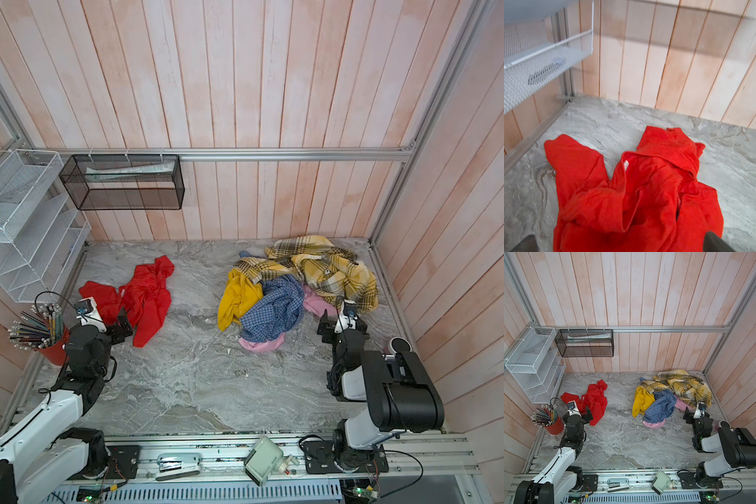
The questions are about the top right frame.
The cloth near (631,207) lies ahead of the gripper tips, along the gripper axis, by 11.4 cm.
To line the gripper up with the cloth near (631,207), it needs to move 1.8 cm right.
